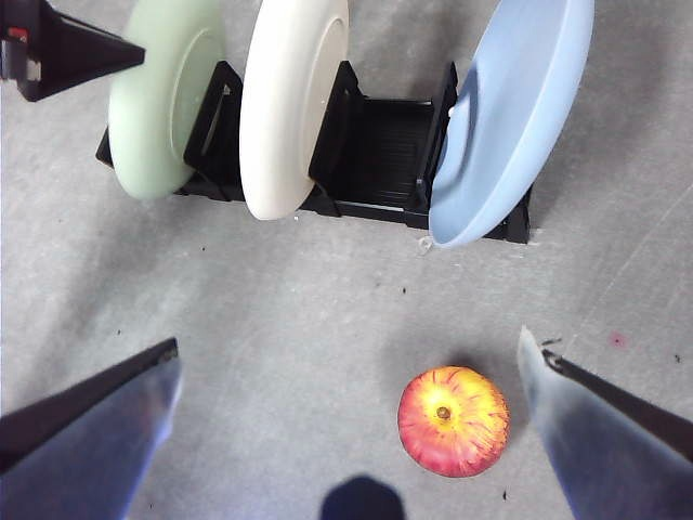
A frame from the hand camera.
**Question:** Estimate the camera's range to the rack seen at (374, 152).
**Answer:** Looks like 45.1 cm.

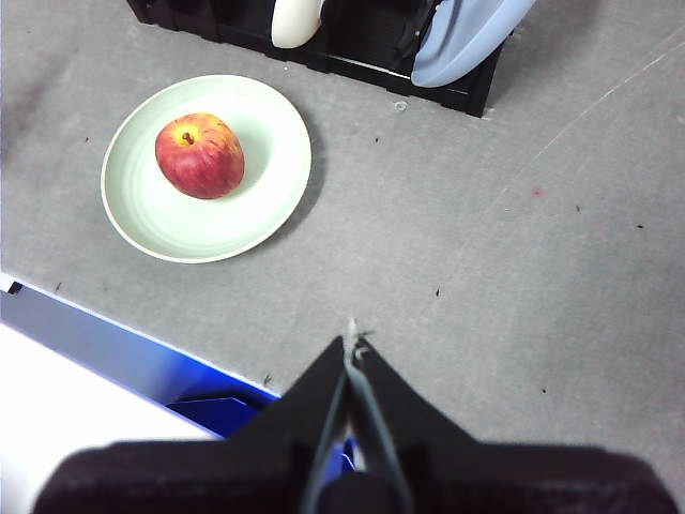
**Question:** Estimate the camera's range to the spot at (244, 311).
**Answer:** Looks like 42.7 cm.

